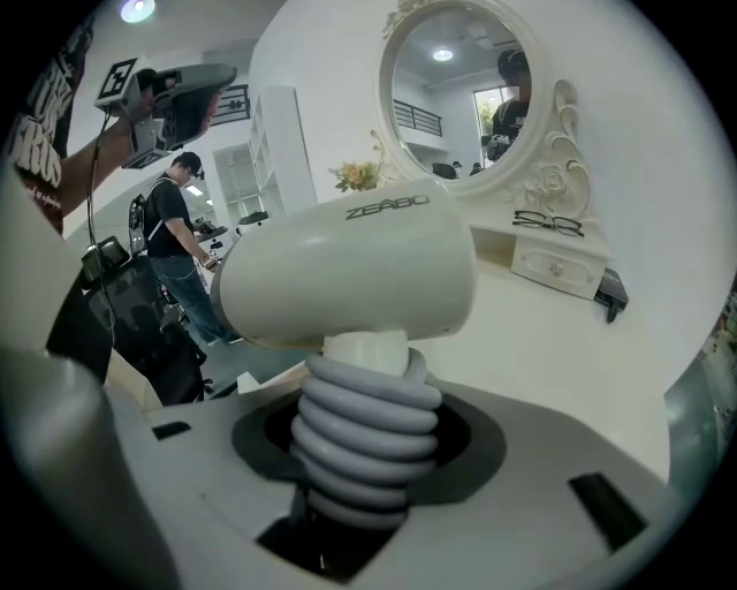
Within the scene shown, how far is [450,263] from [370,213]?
3.9 cm

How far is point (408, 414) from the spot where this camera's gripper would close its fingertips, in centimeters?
5.3

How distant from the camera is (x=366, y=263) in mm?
68

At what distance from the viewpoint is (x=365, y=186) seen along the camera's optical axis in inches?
25.55

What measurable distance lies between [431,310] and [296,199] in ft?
4.390

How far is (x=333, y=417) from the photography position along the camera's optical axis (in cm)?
6.0

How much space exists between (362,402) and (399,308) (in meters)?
0.041

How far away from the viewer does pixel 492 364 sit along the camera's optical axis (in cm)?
16.1

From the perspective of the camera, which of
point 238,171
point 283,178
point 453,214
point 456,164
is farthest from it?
point 238,171

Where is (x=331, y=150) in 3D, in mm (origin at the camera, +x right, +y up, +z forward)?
(-207, 778, 785)

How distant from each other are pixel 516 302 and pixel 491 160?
36.8 centimetres

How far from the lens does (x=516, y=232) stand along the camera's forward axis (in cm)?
25.6

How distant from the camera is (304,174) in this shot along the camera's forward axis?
106.2cm

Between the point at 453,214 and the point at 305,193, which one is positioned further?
the point at 305,193

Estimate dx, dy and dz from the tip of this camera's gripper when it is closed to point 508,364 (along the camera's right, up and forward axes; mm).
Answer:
(162, -27, 48)

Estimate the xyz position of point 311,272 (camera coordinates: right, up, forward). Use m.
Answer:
(-0.024, 0.009, 0.072)

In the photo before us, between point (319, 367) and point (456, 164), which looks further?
point (456, 164)

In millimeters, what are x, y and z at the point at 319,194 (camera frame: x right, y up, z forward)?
(-348, 695, 1110)

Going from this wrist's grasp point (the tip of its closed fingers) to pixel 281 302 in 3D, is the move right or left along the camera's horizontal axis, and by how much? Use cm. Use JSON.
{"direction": "left", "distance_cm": 3.4}

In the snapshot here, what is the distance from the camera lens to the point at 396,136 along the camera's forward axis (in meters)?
0.466

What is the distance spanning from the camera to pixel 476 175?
359mm

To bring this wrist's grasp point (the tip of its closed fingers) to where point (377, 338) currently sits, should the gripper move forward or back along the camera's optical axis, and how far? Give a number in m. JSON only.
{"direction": "back", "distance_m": 0.031}

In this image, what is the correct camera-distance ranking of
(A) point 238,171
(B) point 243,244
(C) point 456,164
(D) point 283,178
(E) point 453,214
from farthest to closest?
(A) point 238,171
(D) point 283,178
(C) point 456,164
(B) point 243,244
(E) point 453,214

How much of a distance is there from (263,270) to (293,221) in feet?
0.093

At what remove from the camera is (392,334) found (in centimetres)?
7.8

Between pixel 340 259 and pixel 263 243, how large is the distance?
46 mm

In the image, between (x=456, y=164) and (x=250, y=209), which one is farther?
(x=250, y=209)
